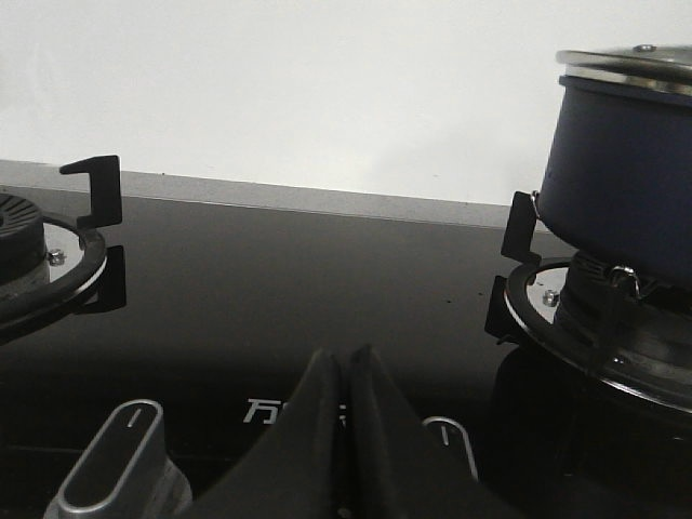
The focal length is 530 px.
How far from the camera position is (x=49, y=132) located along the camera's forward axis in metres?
0.538

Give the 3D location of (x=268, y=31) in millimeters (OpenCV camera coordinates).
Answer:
(-75, -195, 510)

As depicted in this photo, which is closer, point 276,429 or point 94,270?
point 276,429

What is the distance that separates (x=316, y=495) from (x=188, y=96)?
52.2 centimetres

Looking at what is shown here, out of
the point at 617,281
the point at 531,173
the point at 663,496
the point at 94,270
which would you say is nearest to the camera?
the point at 663,496

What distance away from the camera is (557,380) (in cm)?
27.6

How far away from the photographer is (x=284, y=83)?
1.734 feet

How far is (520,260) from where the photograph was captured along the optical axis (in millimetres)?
385

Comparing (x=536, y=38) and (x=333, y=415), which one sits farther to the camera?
(x=536, y=38)

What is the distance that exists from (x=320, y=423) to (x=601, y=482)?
0.187 meters

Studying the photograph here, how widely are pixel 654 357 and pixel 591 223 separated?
7.9 cm

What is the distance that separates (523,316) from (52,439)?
0.818 ft

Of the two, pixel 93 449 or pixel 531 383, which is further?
pixel 531 383

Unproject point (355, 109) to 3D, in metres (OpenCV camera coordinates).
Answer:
(0.008, -0.128, 0.541)

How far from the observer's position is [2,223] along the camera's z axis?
12.07 inches

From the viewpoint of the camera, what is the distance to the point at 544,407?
0.834ft

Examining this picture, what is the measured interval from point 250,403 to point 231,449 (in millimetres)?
28

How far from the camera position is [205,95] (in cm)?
53.0

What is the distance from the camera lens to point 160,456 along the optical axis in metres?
0.168

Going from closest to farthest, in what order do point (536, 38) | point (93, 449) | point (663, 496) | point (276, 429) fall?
point (276, 429), point (93, 449), point (663, 496), point (536, 38)

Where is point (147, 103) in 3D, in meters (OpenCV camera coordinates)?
(-0.198, -0.132, 0.531)

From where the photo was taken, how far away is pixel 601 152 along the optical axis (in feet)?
0.856

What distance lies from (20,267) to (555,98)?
49.1 cm
